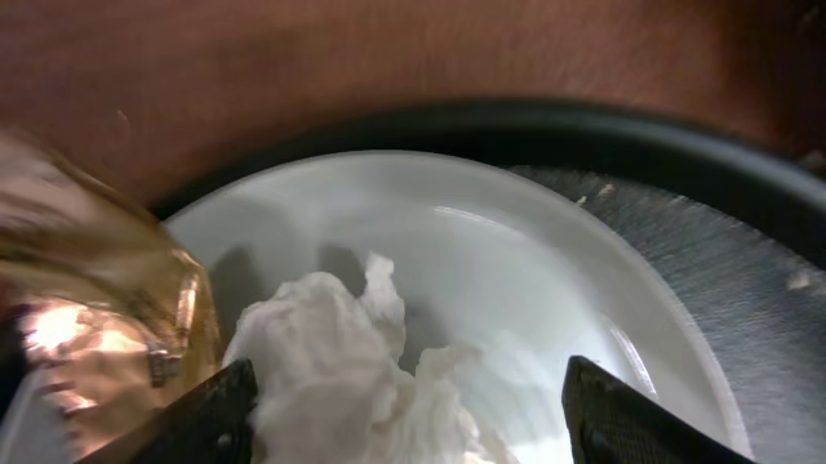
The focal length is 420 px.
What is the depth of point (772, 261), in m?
0.146
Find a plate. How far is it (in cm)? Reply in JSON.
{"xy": [518, 258], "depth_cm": 13.6}
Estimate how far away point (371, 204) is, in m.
0.134
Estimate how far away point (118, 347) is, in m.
0.101
